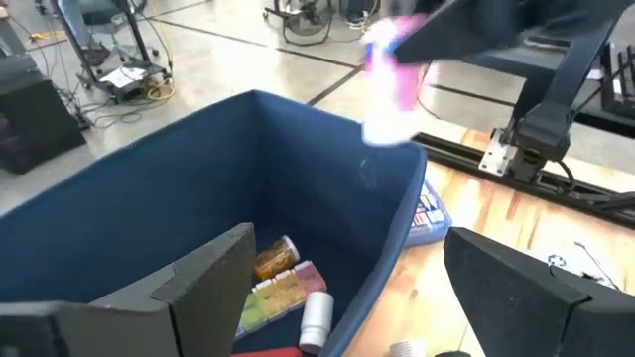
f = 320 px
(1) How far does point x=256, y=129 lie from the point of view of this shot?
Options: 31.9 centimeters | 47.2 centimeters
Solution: 47.2 centimeters
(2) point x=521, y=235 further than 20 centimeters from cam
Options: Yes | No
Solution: Yes
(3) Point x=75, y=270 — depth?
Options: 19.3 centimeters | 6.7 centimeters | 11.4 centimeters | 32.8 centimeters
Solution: 32.8 centimeters
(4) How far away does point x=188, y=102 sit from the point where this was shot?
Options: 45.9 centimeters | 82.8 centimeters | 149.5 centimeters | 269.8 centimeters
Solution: 269.8 centimeters
